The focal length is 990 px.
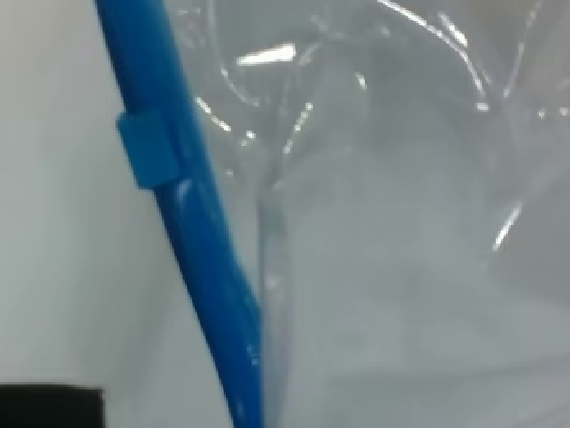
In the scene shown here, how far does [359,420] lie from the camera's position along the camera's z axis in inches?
11.05

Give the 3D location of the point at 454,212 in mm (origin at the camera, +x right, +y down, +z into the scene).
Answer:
(46, 0, 274)

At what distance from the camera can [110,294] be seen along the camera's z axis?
360 millimetres

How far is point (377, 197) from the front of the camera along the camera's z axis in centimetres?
29.0

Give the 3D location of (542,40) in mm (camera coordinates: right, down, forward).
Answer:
(65, -44, 259)

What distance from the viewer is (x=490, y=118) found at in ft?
0.88

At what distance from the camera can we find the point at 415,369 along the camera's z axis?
27.5cm

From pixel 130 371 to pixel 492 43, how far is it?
0.17 m

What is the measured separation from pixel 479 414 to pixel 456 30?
103 millimetres

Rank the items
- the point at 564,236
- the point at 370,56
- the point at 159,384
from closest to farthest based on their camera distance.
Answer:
the point at 564,236 < the point at 370,56 < the point at 159,384

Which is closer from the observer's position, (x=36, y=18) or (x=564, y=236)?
(x=564, y=236)

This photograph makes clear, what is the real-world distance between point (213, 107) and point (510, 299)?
116 mm

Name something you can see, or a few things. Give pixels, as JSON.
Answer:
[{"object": "blue zip strip", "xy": [205, 253]}, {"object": "small blue slider", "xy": [149, 153]}]

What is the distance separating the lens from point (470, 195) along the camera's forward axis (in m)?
0.27

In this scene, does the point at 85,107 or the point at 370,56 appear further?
the point at 85,107

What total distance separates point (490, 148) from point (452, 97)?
19mm

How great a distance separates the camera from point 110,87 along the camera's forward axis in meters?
0.37

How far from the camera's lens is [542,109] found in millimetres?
258
